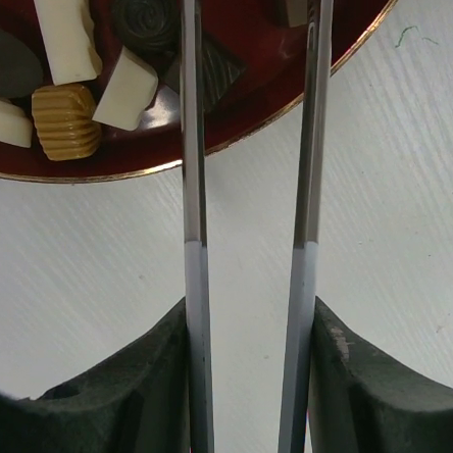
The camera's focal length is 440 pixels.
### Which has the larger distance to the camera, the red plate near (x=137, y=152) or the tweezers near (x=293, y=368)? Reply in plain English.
Comparing the tweezers near (x=293, y=368) and the red plate near (x=137, y=152), the more distant object is the red plate.

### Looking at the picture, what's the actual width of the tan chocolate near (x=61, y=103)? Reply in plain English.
Side to side, the width of the tan chocolate near (x=61, y=103) is about 2.1cm.

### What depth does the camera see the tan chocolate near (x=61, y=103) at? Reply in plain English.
The distance between the lens and the tan chocolate near (x=61, y=103) is 16.5cm.

